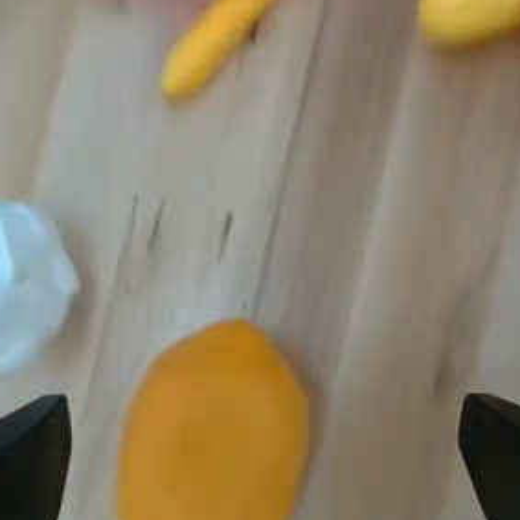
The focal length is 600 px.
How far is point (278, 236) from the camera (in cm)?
21.5
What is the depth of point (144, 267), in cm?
22.4
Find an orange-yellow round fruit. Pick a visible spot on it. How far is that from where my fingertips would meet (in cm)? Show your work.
Where the fingertips would meet: at (266, 426), depth ~ 11.0 cm
Orange-yellow round fruit: at (215, 429), depth ~ 16.2 cm
Ahead = object depth - fingertip depth = 16.2 - 11.0 = 5.2 cm
Right of the fingertips ~ -0.9 cm
Down from the fingertips ~ 1.0 cm
Straight-line distance = sqrt(ahead**2 + right**2 + down**2) = sqrt(5.2**2 + (-0.9)**2 + 1.0**2) = 5.4 cm
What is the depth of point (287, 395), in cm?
17.0
